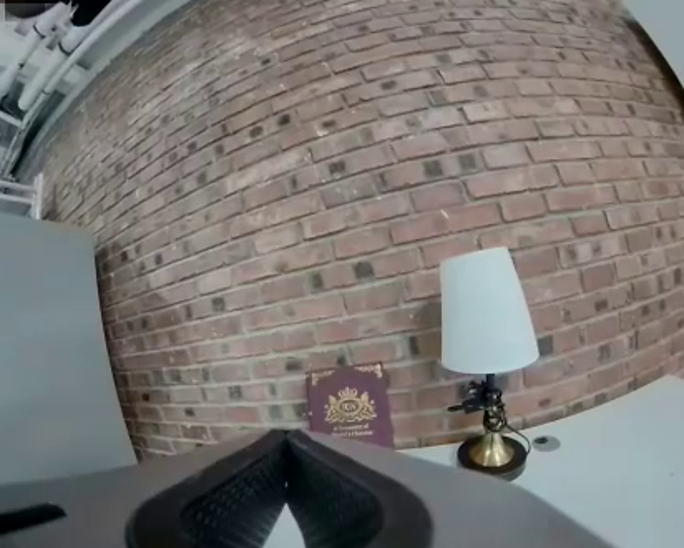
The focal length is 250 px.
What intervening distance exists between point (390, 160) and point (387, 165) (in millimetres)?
13

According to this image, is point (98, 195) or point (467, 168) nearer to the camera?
point (467, 168)

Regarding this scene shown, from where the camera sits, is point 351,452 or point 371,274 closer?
point 351,452

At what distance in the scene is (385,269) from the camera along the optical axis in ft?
1.732

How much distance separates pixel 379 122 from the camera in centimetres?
55.2

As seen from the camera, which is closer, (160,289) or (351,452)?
(351,452)

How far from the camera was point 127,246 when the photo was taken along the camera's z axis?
0.630 m

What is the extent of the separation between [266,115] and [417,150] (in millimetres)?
382

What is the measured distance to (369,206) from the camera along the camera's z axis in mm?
542

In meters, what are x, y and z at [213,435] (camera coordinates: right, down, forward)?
(-0.345, 0.452, 0.546)

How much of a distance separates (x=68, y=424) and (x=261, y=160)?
2.935ft

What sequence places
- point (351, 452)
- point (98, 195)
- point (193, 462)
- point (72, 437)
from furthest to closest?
point (98, 195) > point (72, 437) > point (351, 452) > point (193, 462)

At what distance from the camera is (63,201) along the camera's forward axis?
720 millimetres

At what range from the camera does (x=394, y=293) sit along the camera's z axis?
0.522 m

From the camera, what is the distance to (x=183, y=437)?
1.829 ft

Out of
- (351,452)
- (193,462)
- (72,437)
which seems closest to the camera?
(193,462)

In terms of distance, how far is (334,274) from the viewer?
54.1 cm

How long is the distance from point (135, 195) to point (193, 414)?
0.730 metres

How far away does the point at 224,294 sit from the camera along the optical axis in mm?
570

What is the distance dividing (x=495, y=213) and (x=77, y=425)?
117.4 cm

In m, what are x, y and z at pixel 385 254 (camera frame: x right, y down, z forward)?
(0.091, -0.040, 0.529)

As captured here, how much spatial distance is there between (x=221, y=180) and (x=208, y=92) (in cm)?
33.3

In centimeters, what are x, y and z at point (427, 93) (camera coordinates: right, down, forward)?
(21.4, -42.2, 54.3)
